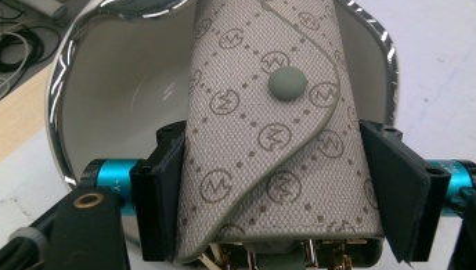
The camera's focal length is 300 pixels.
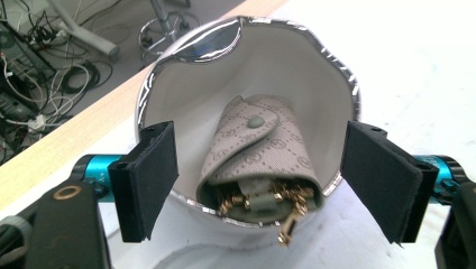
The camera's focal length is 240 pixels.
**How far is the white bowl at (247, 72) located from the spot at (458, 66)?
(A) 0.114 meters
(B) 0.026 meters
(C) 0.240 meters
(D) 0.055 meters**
C

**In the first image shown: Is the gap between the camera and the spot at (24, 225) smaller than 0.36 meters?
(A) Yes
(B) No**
A

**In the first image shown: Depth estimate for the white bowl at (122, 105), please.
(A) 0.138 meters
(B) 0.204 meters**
A

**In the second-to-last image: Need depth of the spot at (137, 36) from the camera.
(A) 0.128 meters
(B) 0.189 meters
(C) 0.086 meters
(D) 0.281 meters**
A

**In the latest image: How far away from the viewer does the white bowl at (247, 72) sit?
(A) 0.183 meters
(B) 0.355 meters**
A

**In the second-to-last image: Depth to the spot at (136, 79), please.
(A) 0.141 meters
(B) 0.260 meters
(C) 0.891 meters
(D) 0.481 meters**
A

